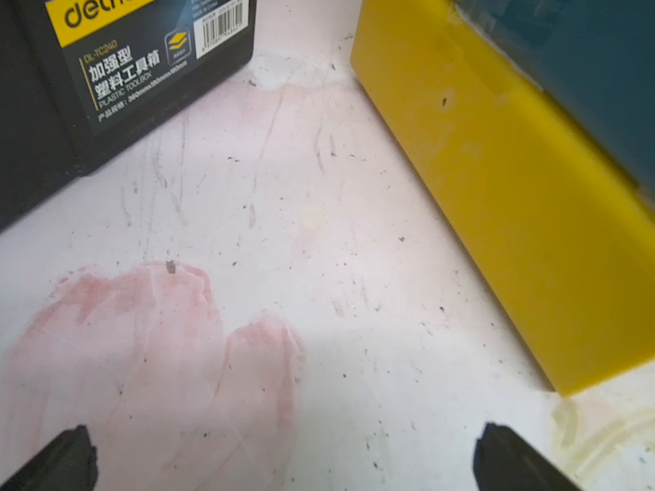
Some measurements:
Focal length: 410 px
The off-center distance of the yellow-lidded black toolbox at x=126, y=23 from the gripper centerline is 65 mm left.
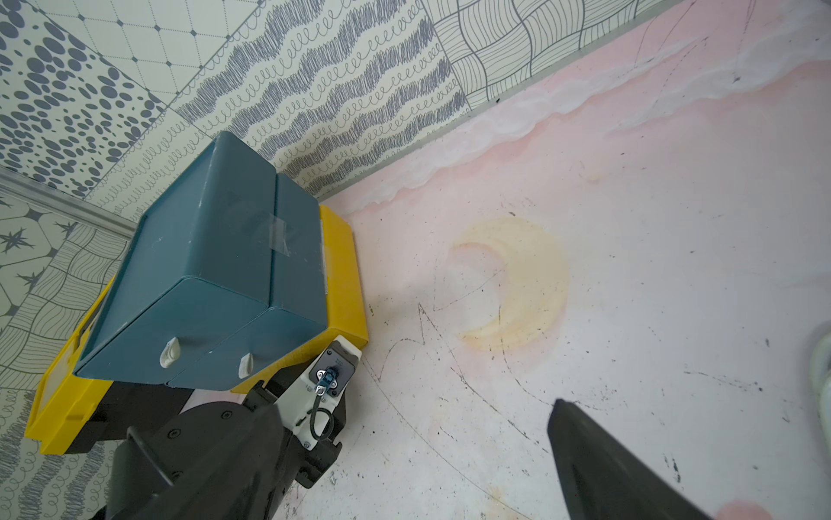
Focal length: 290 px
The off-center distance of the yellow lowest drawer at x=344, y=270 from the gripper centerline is 98 mm left.
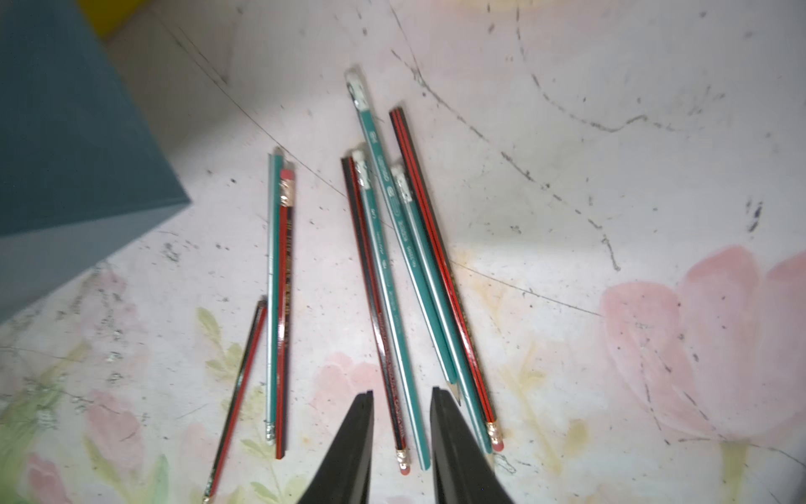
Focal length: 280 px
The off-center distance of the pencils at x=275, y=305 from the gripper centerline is 79 mm left.
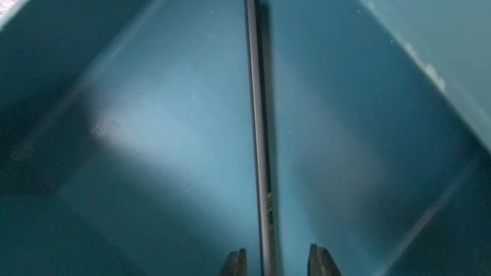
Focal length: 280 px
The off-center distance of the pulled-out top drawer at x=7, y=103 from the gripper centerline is 100 mm left.
